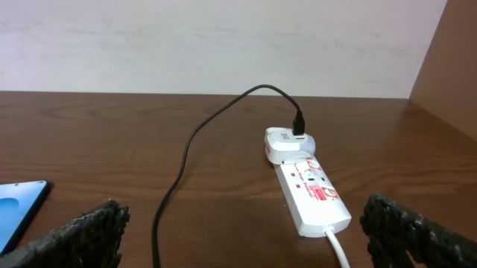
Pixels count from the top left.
Input: how much further forward from the jaw tips to the phone
Options: 35 millimeters | 76 millimeters | 16 millimeters | 166 millimeters
Output: 166 millimeters
Input: Where does the phone sit laterally compared with the fingertips?
Options: right: 267 millimeters | left: 267 millimeters
Output: left: 267 millimeters
